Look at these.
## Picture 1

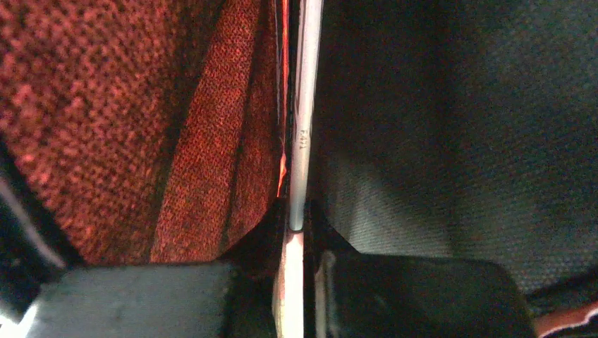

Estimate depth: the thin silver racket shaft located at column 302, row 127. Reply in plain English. The distance between the lens and the thin silver racket shaft located at column 302, row 127 is 0.109 m.
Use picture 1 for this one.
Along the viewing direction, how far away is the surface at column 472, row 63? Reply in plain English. The distance between the lens and the surface at column 472, row 63 is 0.088 m.
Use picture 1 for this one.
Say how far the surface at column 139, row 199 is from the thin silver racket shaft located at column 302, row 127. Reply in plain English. The segment joining the surface at column 139, row 199 and the thin silver racket shaft located at column 302, row 127 has a length of 0.058 m.
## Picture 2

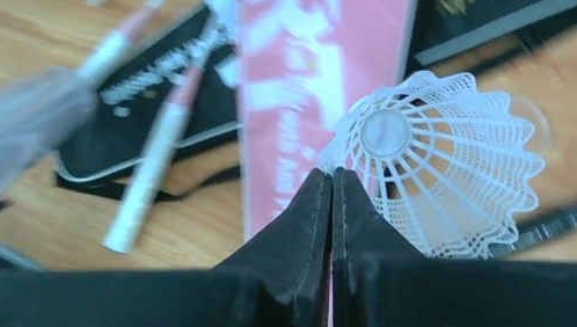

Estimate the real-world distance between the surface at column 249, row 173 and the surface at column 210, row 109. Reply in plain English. The surface at column 249, row 173 and the surface at column 210, row 109 sit about 0.089 m from each other.
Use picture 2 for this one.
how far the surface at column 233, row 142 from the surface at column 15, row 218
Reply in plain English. The vector from the surface at column 233, row 142 to the surface at column 15, row 218 has a length of 0.295 m.
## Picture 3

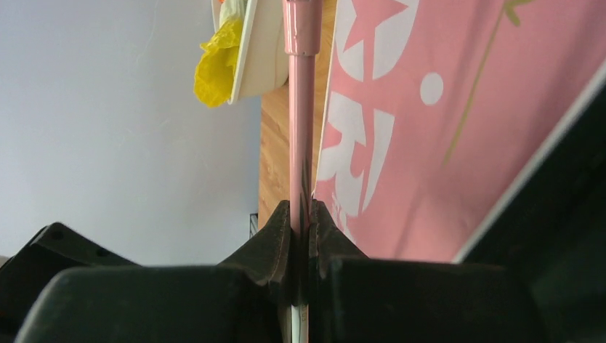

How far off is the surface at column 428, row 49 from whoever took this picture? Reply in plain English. The range from the camera to the surface at column 428, row 49 is 0.158 m.
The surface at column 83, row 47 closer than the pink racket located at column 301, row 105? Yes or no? No.
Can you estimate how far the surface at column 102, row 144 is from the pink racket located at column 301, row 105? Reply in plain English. The real-world distance between the pink racket located at column 301, row 105 and the surface at column 102, row 144 is approximately 0.603 m.
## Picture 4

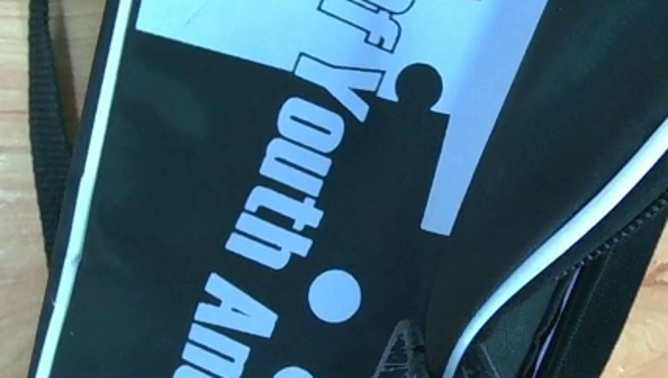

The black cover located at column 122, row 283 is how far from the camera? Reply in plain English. Looking through the camera, the black cover located at column 122, row 283 is about 0.192 m away.
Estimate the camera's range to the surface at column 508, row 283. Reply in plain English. The z-distance from the camera to the surface at column 508, row 283 is 0.111 m.
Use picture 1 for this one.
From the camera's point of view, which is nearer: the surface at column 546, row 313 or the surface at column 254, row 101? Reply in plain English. Comparing the surface at column 546, row 313 with the surface at column 254, row 101, the nearer to the camera is the surface at column 546, row 313.
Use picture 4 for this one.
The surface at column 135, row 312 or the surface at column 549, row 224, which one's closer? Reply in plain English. When the surface at column 549, row 224 and the surface at column 135, row 312 are compared by distance to the camera, the closer is the surface at column 549, row 224.
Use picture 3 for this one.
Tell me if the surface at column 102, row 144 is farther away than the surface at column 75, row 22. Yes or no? Yes.
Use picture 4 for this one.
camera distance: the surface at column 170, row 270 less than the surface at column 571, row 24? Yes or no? No.
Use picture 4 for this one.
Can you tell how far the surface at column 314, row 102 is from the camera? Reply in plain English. Measured from the camera, the surface at column 314, row 102 is 0.189 m away.
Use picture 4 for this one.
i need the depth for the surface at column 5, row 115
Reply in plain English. The depth of the surface at column 5, row 115 is 0.197 m.
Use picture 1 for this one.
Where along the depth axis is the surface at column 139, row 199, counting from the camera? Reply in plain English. The distance from the camera to the surface at column 139, row 199 is 0.087 m.
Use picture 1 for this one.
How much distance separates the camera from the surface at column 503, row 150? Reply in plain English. The distance between the lens and the surface at column 503, row 150 is 0.085 m.
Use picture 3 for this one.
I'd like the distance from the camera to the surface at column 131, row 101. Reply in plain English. By my estimate, the surface at column 131, row 101 is 0.555 m from the camera.
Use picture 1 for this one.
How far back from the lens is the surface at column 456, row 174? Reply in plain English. Measured from the camera, the surface at column 456, row 174 is 0.101 m away.
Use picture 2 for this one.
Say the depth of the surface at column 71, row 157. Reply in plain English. The surface at column 71, row 157 lies at roughly 0.586 m from the camera.
